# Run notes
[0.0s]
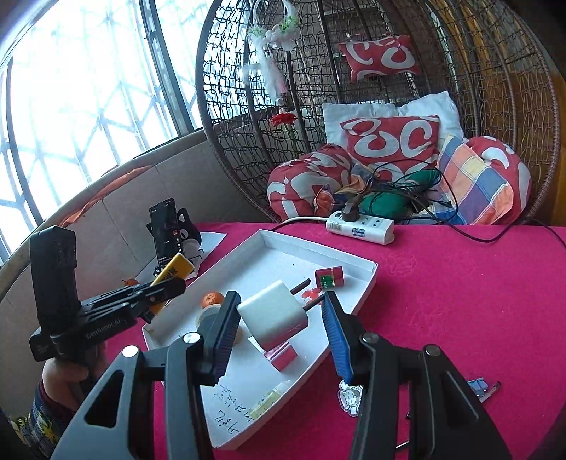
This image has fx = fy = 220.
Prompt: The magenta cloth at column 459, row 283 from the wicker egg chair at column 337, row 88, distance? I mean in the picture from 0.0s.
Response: 903 mm

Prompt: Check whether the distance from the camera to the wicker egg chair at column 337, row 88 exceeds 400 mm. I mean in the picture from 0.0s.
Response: yep

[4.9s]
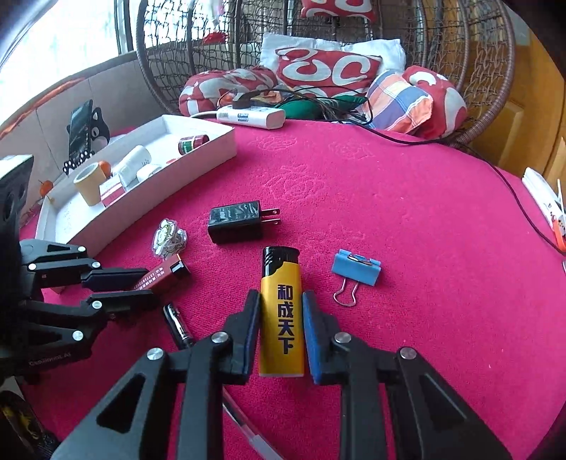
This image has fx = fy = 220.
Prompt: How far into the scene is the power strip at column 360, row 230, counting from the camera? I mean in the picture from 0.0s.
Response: 373 mm

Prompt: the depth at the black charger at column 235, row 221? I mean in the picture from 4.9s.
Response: 166 mm

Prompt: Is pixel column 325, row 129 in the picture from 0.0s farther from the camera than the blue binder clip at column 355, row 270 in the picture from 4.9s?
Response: yep

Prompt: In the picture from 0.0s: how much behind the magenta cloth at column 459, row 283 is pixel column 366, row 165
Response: 458 mm

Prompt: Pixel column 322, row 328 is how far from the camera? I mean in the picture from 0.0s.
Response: 270 mm

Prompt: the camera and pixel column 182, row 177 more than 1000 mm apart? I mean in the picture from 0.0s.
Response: nope

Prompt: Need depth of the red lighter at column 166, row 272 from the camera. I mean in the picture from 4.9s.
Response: 144 mm

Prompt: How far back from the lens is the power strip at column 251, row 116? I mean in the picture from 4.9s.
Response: 326 mm

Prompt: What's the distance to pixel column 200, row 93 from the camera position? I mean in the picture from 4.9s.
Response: 411 mm

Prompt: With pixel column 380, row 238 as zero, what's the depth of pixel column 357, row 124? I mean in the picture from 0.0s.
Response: 350 mm

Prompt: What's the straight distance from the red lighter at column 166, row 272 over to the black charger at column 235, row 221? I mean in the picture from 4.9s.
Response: 66 mm

